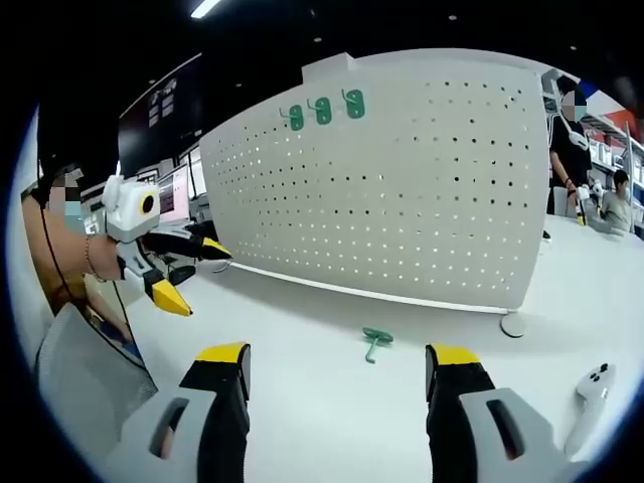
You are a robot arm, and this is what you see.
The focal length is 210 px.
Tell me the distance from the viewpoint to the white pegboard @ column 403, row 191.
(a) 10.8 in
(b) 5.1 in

a

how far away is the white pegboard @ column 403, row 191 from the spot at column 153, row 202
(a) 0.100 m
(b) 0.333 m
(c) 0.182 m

b

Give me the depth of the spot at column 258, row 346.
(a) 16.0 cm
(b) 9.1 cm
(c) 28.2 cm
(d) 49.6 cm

c

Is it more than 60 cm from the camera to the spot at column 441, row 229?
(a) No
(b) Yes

a

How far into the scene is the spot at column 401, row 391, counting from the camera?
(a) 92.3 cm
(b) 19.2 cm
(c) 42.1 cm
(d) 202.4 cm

b

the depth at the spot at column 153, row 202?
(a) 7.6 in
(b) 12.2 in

a

